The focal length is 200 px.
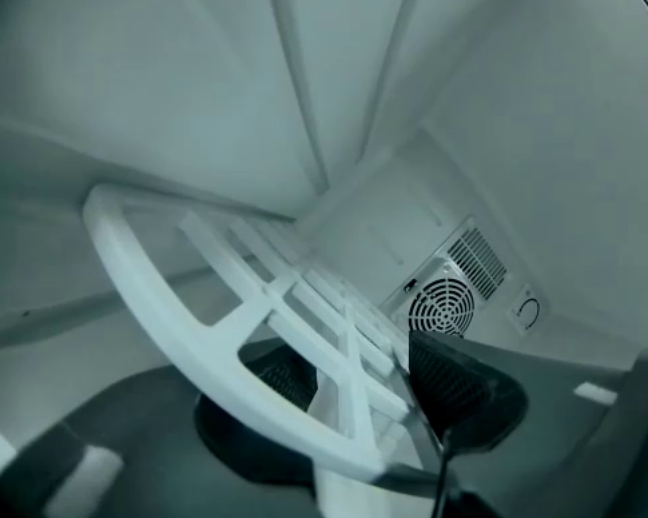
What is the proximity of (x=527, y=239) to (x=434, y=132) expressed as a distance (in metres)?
0.169

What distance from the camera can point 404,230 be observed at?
7.60 inches

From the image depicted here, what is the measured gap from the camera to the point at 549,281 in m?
0.166

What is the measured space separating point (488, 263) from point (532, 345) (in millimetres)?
166

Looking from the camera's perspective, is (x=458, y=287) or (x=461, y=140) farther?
(x=458, y=287)

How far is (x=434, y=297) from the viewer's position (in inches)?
7.57

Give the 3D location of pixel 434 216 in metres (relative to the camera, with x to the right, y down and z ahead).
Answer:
(0.116, -0.044, 0.188)

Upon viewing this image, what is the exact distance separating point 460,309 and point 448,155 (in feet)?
0.569

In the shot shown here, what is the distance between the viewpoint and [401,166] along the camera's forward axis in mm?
181

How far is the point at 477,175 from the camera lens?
0.170 meters

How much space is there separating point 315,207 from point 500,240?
0.726 feet

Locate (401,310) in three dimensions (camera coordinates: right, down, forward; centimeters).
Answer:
(8.0, 5.6, 20.0)

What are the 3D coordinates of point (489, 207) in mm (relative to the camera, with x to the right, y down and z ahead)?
(190, -58, 180)

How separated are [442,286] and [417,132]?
6.66 inches

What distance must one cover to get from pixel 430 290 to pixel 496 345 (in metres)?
0.150

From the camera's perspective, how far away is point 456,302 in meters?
0.190

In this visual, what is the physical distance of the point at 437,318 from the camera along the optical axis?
0.630ft

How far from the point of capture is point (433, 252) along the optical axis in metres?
0.194

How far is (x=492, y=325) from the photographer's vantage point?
0.664ft
